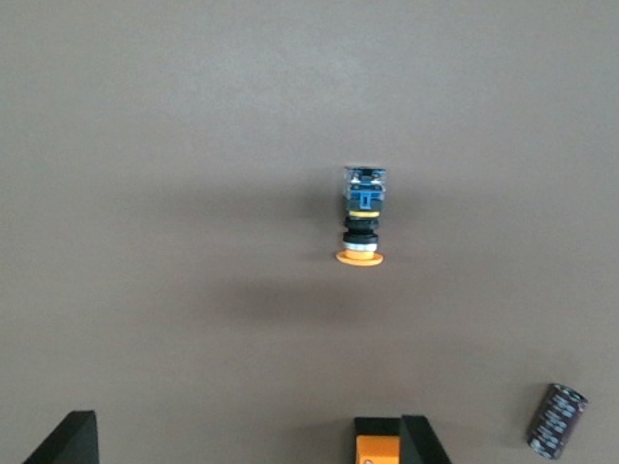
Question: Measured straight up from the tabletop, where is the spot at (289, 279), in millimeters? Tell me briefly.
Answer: Relative to the tabletop, the height of the spot at (289, 279) is 0 mm.

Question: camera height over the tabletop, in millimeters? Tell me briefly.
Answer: The camera is 448 mm above the tabletop.

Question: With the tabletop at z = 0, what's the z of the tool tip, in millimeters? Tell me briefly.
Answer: The tool tip's height over the tabletop is 301 mm.

